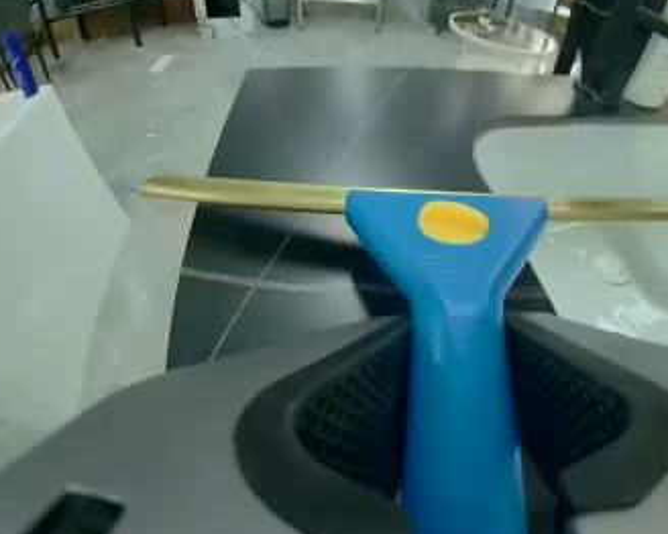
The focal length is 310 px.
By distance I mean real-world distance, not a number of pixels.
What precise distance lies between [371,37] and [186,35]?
1.701 m

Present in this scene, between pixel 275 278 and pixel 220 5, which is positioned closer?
pixel 275 278

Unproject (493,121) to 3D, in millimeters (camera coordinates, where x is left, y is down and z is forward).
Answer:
(-150, -138, 247)

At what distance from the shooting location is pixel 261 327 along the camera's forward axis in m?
0.190

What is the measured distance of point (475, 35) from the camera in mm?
1166

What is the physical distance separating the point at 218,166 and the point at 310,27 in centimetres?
284.9

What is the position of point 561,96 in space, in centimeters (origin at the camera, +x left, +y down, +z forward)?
(-25.9, -19.2, 25.6)

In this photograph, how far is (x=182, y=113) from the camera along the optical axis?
174.4 centimetres

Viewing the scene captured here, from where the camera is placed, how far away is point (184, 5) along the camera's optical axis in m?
2.331

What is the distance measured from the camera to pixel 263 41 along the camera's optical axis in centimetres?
218.6

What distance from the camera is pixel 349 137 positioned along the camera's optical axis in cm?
25.2

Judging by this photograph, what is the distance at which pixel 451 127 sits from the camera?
24.7cm

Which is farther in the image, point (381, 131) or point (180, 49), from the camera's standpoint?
point (180, 49)

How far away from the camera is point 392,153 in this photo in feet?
0.783

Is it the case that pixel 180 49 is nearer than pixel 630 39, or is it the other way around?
pixel 630 39

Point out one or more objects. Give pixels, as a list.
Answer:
- blue handle [461, 384]

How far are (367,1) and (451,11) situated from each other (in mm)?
873

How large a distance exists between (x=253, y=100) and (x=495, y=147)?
242mm
